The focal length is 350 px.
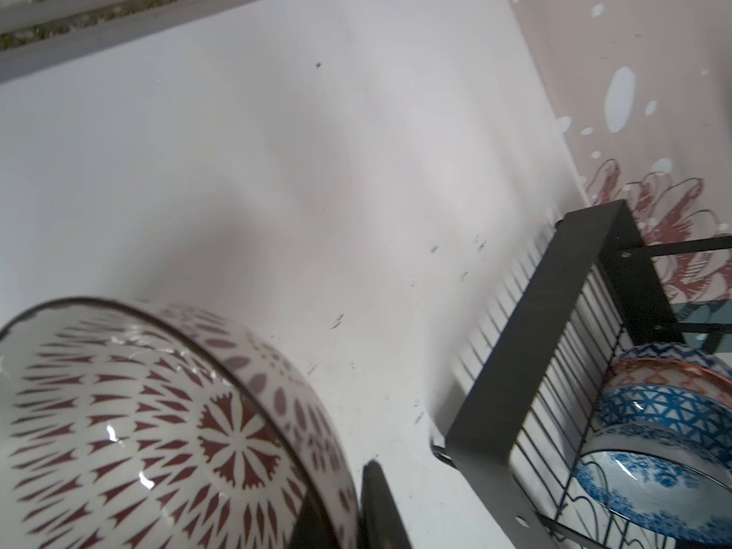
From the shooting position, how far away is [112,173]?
6.59 inches

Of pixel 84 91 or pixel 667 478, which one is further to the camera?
pixel 667 478

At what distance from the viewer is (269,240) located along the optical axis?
0.211 meters

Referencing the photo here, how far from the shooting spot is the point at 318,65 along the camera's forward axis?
245 millimetres

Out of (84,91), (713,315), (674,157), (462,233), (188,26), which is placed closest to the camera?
(84,91)

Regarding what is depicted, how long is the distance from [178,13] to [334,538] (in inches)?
9.83

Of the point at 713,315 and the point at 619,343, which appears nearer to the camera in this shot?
the point at 619,343

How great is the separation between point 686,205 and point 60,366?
59.7 cm

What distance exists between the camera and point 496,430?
0.745ft

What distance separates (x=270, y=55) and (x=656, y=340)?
47.5 centimetres

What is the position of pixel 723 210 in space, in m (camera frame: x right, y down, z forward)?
(0.411, -0.068, 0.427)

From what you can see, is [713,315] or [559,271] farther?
[713,315]

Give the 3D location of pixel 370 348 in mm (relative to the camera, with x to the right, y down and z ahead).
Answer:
(3, 49, 247)

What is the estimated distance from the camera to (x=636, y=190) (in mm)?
465

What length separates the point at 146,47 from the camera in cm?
18.2

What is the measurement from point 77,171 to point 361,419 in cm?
20.8

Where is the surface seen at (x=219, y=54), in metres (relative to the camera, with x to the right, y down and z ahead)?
(-0.089, -0.123, 0.205)

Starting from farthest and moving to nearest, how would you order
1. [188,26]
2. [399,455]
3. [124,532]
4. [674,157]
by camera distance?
1. [674,157]
2. [399,455]
3. [188,26]
4. [124,532]

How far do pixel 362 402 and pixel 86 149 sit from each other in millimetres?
208

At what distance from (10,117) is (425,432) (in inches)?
11.70

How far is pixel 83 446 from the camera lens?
105 millimetres

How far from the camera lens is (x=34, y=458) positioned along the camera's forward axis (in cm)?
9.6

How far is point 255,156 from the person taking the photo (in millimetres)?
212
